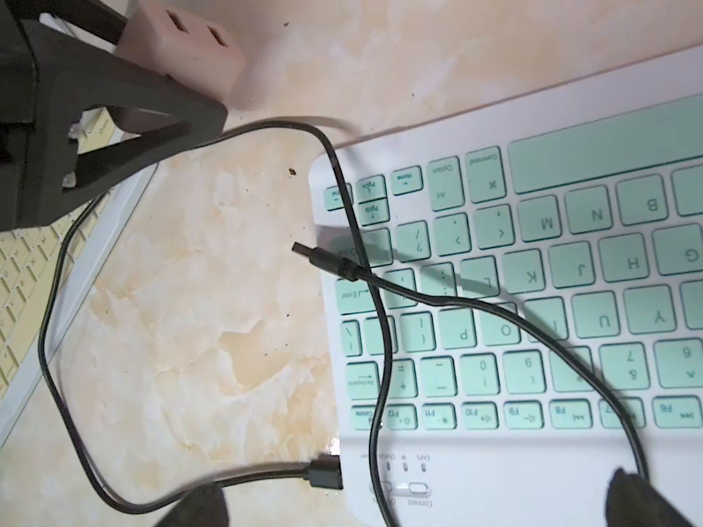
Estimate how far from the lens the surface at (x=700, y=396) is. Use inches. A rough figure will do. roughly 6in
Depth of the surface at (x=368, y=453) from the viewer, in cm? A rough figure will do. roughly 21cm
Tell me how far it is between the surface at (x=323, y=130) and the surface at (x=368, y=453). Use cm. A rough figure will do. roughly 14cm
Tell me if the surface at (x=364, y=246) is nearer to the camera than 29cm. yes
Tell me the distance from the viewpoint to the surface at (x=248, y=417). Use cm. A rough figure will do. roughly 25cm
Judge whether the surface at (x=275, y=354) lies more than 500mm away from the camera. no
